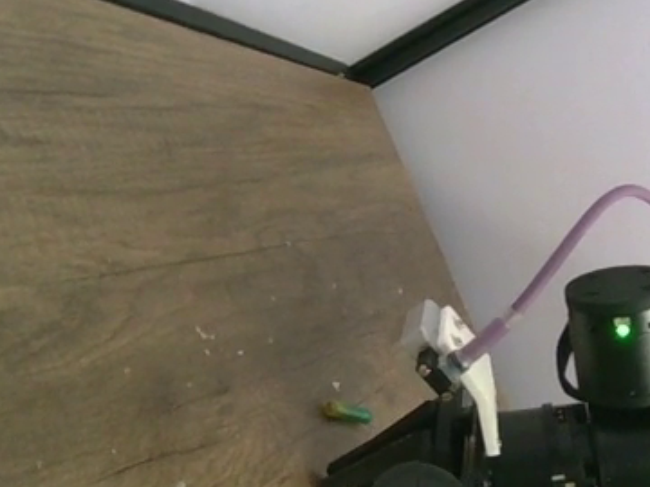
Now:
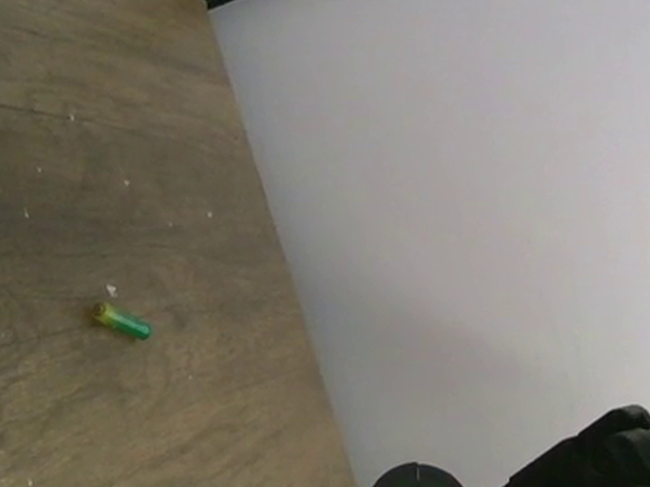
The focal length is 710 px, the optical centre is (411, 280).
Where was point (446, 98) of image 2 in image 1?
[602, 141]
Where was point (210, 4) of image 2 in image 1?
[373, 86]
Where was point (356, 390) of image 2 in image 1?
hidden
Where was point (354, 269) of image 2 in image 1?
[530, 312]
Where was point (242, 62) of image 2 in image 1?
[407, 133]
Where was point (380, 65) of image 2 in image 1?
[534, 119]
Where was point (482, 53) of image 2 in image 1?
[633, 92]
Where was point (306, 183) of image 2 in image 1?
[476, 236]
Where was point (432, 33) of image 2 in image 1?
[581, 81]
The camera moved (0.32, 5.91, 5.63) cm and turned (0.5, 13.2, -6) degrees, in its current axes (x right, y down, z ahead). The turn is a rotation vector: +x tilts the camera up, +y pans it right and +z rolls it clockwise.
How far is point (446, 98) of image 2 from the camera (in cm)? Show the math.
In image 1: (602, 141)
Lens distortion: small
With the camera's turn undone = (602, 141) rotated by (-0.5, -13.2, 6) degrees = (447, 164)
Disparity in y = 164 - 98 = 66 px
Pixels from centre = 164 - 280 = -116 px
Depth = (focal length * move down - pixels from centre * move ahead) / disparity = (710 * 5.91 - (-116) * 5.63) / 66 = (4196.1 - (-653.08)) / 66 = 4849.18 / 66 = 73.5 cm
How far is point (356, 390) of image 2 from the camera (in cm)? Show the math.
In image 1: hidden, so can't triangulate
Estimated depth: about 76.5 cm
